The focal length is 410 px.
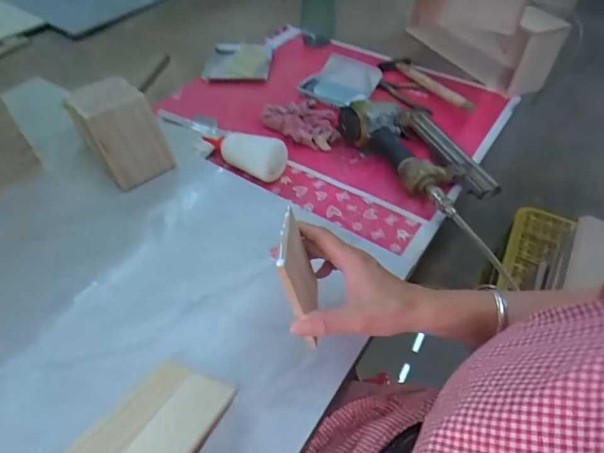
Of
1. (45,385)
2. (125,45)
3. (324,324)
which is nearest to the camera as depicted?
(324,324)

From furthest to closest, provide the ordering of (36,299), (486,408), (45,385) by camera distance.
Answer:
(36,299)
(45,385)
(486,408)

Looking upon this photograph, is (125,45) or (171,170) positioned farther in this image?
(125,45)

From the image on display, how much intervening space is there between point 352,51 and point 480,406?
839 mm

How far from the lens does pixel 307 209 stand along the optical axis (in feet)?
1.930

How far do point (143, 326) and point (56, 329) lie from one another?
0.095 meters

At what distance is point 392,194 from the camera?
588mm

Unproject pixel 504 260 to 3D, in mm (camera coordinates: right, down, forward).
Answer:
(510, 86, 1021)

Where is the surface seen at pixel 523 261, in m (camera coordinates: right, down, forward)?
(0.553, 0.087, 1.013)

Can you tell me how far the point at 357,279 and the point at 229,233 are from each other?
0.739 ft

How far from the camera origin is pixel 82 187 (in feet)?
1.911

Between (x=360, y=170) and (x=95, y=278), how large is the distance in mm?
399

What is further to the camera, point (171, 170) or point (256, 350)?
point (171, 170)

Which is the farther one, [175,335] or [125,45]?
[125,45]

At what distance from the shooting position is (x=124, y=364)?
41.8 cm

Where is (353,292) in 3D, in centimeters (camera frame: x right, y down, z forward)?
(4.6, 6.0, 36.8)

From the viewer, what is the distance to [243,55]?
0.887m

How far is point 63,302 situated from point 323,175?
0.388 metres

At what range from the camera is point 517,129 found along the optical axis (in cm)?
145.4

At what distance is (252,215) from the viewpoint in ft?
1.830

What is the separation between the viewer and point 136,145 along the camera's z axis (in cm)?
59.2

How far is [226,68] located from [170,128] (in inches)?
10.41

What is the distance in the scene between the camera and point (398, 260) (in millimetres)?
521
